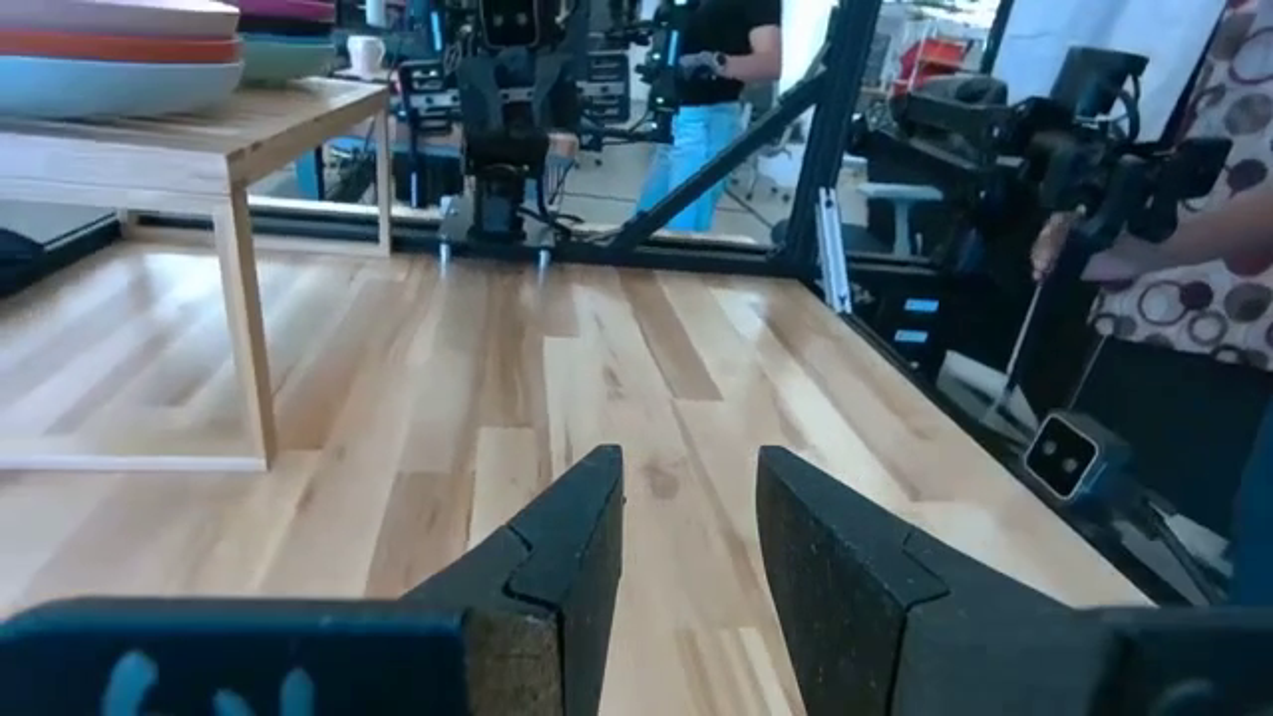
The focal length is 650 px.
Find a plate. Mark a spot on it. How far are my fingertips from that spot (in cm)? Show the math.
Where the fingertips would meet: at (700, 476), depth ≈ 11.0 cm
Plate: at (54, 88), depth ≈ 26.7 cm
Forward = object depth - fingertip depth = 26.7 - 11.0 = 15.7 cm
Right of the fingertips ≈ -25.5 cm
Down from the fingertips ≈ -13.4 cm
Total distance = √(forward² + right² + down²) = √(15.7² + (-25.5)² + (-13.4)²) = 32.8 cm
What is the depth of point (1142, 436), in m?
2.016
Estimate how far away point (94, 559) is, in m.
0.285
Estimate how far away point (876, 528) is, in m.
0.075
